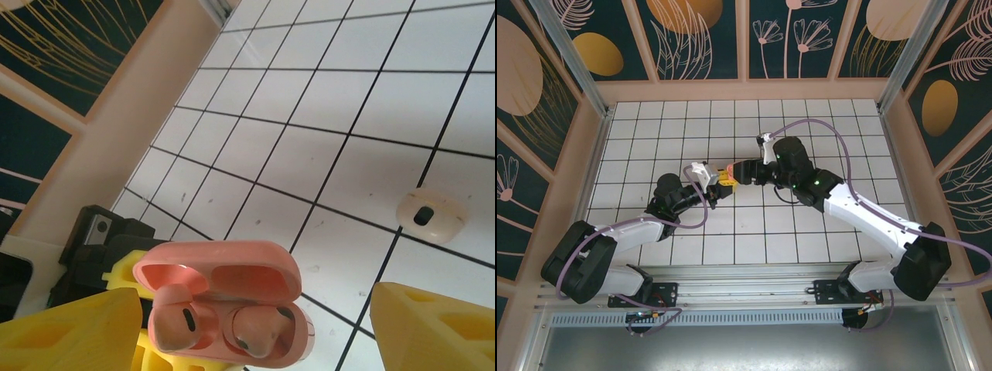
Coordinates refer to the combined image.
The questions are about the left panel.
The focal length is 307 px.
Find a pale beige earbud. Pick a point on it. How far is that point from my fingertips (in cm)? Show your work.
Where the fingertips would meet: pixel (254, 301), depth ≈ 9.3 cm
Pale beige earbud: pixel (429, 217), depth ≈ 27.3 cm
Ahead = object depth - fingertip depth = 27.3 - 9.3 = 18.0 cm
Right of the fingertips ≈ 16.2 cm
Down from the fingertips ≈ -0.8 cm
Straight-line distance = sqrt(ahead^2 + right^2 + down^2) = sqrt(18.0^2 + 16.2^2 + (-0.8)^2) = 24.2 cm
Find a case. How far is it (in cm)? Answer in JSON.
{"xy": [225, 310], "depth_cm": 10.3}
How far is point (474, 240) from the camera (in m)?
0.268
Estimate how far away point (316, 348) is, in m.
0.300
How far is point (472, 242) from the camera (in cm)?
26.8
